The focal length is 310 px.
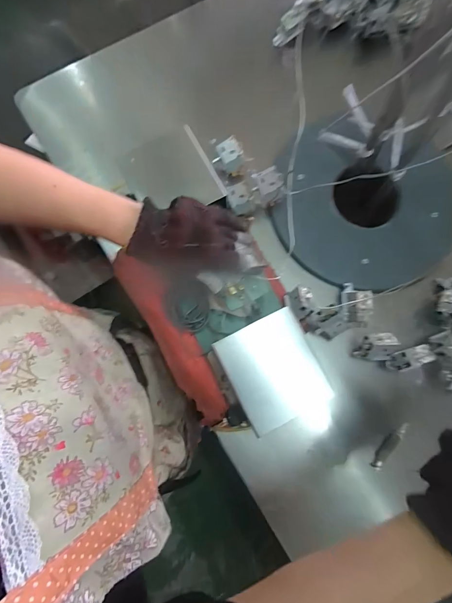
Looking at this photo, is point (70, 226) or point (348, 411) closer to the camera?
point (70, 226)

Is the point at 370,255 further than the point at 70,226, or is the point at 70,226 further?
the point at 370,255

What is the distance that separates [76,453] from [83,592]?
86 mm

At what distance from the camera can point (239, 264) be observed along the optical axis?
1.274 feet

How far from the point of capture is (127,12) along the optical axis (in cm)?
83.6

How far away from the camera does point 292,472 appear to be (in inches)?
17.28

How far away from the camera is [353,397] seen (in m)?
0.470

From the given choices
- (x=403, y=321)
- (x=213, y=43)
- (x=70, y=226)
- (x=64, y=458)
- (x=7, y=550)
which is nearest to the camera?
(x=7, y=550)

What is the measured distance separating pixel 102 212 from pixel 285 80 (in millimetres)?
515

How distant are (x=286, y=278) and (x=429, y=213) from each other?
257 millimetres

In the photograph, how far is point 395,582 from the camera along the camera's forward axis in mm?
253

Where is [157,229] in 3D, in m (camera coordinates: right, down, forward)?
(-0.076, -0.080, 0.346)

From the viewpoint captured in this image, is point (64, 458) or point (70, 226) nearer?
point (64, 458)

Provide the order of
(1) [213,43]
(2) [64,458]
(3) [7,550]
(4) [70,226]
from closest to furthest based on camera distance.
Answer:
(3) [7,550], (2) [64,458], (4) [70,226], (1) [213,43]

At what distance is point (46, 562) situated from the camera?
17.6 cm

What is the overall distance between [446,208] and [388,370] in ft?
0.938

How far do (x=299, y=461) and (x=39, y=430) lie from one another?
0.369 metres

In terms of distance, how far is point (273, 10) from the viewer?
57.8cm

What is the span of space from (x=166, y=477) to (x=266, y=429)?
16.3 centimetres

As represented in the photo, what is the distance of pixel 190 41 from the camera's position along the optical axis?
1.984 ft

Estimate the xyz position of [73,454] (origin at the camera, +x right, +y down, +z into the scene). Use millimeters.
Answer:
(-105, 106, 212)

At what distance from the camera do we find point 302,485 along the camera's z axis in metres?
0.424

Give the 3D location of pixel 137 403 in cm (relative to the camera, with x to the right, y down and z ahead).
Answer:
(-8.9, 10.4, 31.1)
